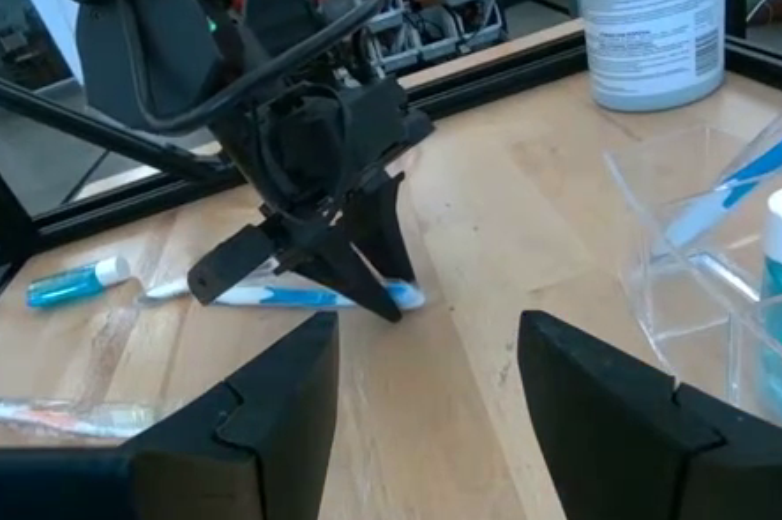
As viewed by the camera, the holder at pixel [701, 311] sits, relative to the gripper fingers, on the right.
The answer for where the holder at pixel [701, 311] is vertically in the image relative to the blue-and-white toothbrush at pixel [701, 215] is down.
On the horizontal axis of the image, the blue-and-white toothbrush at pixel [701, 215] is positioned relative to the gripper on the right.
